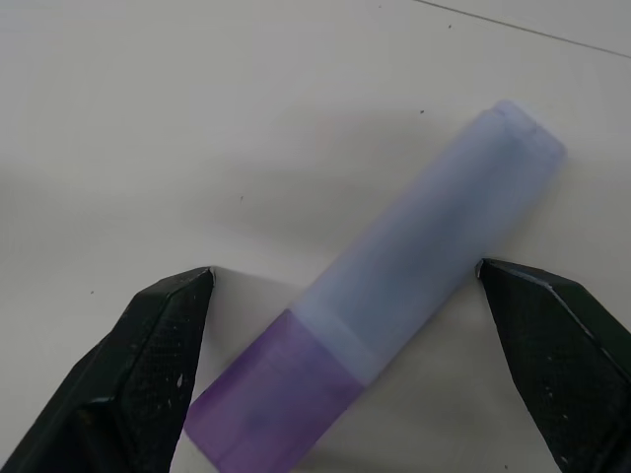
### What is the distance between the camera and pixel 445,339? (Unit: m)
0.098 metres

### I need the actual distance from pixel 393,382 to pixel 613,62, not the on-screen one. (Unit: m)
0.119 metres

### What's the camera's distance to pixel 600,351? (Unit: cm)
6.0 centimetres

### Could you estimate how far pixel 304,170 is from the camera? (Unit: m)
0.110 metres

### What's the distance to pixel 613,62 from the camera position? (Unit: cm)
11.9 centimetres

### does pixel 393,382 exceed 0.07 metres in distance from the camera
yes

